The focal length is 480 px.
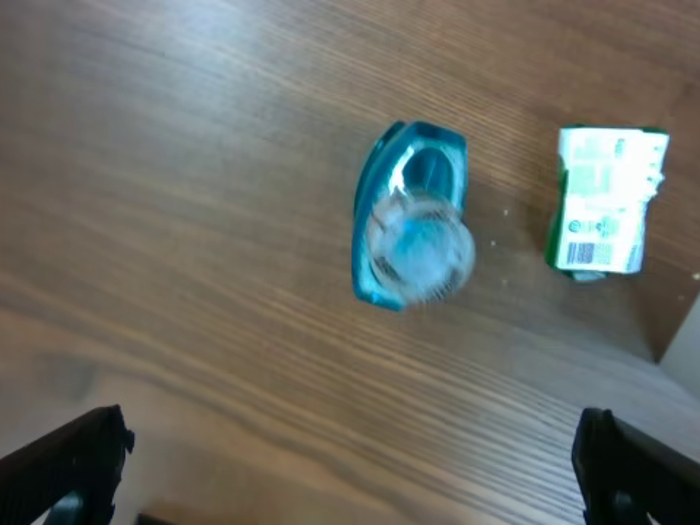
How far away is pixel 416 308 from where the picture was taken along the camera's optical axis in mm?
332

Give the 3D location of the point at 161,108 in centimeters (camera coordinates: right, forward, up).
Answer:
(-12.1, 30.2, 9.8)

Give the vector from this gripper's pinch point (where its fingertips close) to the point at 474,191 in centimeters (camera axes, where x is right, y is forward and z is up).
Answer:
(8.1, 21.1, 8.0)

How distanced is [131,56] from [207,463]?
11.89 inches

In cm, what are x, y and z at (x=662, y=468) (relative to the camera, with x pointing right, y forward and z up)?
(4.6, 6.9, -3.1)

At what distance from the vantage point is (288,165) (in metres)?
0.308

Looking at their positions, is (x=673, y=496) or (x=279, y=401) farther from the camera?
(x=279, y=401)

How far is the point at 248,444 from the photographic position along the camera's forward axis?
371 mm

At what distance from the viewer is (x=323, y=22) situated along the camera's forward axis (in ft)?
0.928

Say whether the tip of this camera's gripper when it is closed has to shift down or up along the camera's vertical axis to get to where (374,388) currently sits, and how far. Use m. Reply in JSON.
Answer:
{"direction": "down", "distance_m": 0.060}

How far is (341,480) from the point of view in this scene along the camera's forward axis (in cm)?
37.6

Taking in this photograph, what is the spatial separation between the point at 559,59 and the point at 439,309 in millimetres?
175

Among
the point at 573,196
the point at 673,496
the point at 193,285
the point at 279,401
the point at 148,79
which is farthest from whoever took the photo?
the point at 279,401

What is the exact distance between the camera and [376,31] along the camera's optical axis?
283mm

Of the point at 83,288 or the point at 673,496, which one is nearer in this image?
the point at 673,496

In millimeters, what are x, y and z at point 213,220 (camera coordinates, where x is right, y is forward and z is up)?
(-92, 321, 28)

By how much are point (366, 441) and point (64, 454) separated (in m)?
0.312

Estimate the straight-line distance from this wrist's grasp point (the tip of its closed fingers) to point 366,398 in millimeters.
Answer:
268

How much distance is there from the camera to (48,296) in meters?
0.343

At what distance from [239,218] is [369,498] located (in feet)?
0.803

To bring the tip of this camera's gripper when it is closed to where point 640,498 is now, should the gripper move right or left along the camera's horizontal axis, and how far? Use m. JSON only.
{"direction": "right", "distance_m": 0.047}

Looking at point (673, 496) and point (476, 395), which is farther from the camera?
point (476, 395)

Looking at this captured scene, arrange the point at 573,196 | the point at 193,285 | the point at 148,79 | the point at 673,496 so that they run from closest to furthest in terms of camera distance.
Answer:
the point at 673,496, the point at 573,196, the point at 148,79, the point at 193,285

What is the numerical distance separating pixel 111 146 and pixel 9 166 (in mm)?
75

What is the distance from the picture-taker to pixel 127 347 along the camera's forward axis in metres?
0.352

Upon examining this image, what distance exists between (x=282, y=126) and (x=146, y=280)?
0.480 ft

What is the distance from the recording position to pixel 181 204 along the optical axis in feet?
1.047
